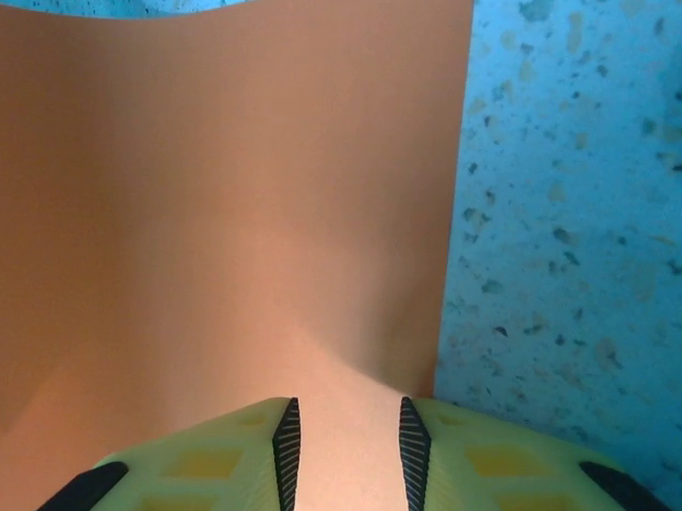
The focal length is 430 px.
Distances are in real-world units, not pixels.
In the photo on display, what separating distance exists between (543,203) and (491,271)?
1.5 cm

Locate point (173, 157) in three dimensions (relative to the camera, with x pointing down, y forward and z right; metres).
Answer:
(-0.028, 0.123, -0.048)

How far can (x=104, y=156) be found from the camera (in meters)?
0.137

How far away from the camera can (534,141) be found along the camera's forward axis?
6.5cm

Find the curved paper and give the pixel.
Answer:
[233,212]

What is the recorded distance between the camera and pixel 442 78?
0.235ft

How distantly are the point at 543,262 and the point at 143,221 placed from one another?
119 millimetres

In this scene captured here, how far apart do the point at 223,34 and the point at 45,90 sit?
68 mm

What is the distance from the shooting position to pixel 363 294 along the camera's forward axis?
0.093m

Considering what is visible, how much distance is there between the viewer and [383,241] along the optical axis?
8.7 cm

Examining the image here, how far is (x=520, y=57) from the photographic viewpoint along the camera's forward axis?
2.49 inches

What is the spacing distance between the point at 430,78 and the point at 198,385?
11.9 centimetres

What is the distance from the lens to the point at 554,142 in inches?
2.48

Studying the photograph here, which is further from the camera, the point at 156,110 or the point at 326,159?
the point at 156,110

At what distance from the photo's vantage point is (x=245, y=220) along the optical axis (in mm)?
111

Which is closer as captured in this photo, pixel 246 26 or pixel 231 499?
pixel 231 499

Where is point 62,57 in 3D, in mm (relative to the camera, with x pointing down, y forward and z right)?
(-60, 129, -84)
